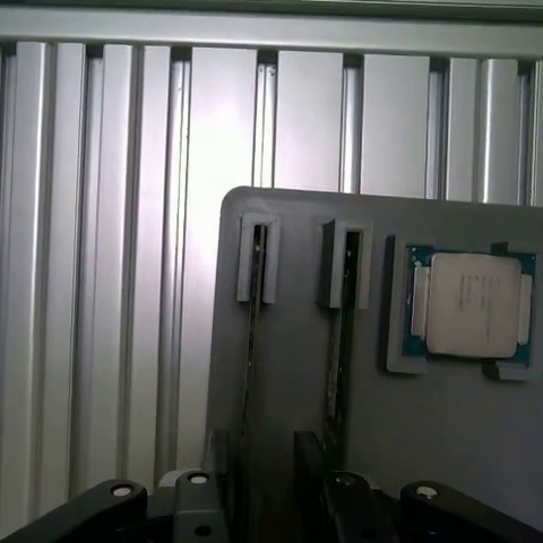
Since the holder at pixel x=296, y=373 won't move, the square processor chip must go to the left in the image to meet it.
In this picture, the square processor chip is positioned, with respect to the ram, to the right.
